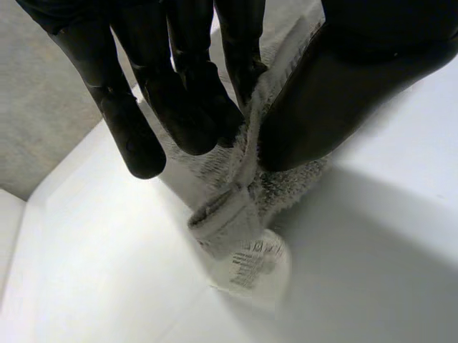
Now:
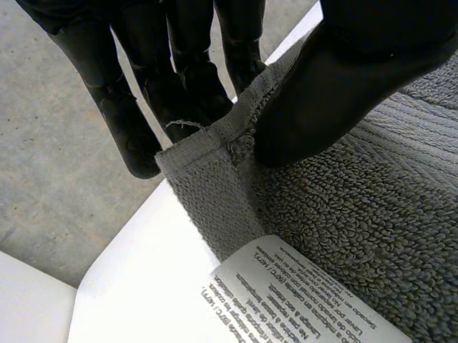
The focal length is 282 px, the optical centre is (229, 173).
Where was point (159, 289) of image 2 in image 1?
[93, 185]
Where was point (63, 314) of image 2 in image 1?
[14, 216]
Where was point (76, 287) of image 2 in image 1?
[25, 201]
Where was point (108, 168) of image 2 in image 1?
[55, 98]
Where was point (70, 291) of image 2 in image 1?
[20, 203]
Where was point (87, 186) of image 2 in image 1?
[35, 112]
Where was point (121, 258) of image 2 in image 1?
[66, 173]
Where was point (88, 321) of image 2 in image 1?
[36, 217]
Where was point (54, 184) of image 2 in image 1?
[2, 107]
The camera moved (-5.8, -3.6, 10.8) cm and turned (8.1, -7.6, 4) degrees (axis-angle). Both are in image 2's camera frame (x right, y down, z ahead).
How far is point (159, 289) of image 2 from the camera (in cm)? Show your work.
Match in image 1: (93, 185)
Lens distortion: small
Corrected for the turn = (93, 185) rotated by (-8.1, 7.6, -4) degrees = (137, 232)
Parallax in y = 232 − 289 = -57 px
Pixels from centre = 232 − 173 = 59 px
Depth = (focal length × move down − pixels from centre × move ahead) / parallax = (282 × (-3.6) − 59 × 10.8) / (-57) = (-1015.2 − 637.2) / (-57) = -1652.4 / (-57) = 29.0 cm
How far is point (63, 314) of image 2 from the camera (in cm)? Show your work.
Match in image 1: (14, 216)
Lens distortion: small
Corrected for the turn = (14, 216) rotated by (-8.1, 7.6, -4) degrees = (67, 265)
Parallax in y = 265 − 314 = -49 px
Pixels from centre = 265 − 173 = 92 px
Depth = (focal length × move down − pixels from centre × move ahead) / parallax = (282 × (-3.6) − 92 × 10.8) / (-49) = (-1015.2 − 993.6) / (-49) = -2008.8 / (-49) = 41.0 cm
